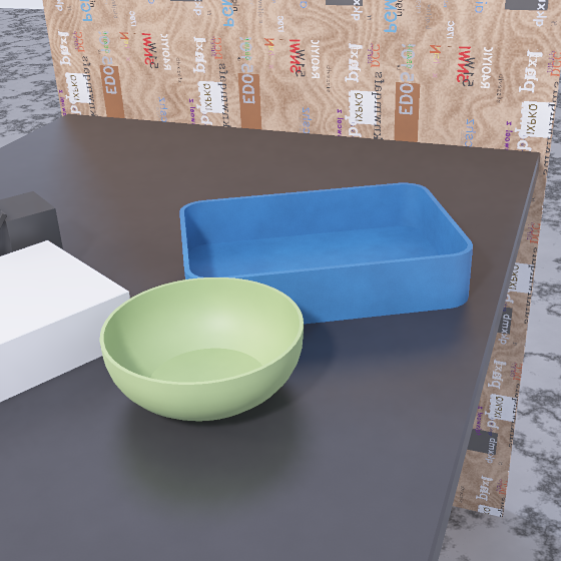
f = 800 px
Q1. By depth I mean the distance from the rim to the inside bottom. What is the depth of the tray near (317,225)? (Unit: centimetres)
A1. 4.4cm

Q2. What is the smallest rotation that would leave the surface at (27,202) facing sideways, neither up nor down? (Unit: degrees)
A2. 90 degrees

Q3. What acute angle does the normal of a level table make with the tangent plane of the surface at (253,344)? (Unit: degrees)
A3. 50 degrees

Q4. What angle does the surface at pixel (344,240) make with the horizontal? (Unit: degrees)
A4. 0 degrees

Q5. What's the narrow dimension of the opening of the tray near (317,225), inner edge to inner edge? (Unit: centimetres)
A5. 15.4cm

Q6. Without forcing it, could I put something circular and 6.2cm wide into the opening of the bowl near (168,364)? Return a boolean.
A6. True

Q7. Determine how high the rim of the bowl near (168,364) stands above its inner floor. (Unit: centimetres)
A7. 4.7cm

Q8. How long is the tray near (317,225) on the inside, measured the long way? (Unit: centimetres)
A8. 22.8cm

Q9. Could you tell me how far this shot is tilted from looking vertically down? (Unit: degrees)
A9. 62 degrees

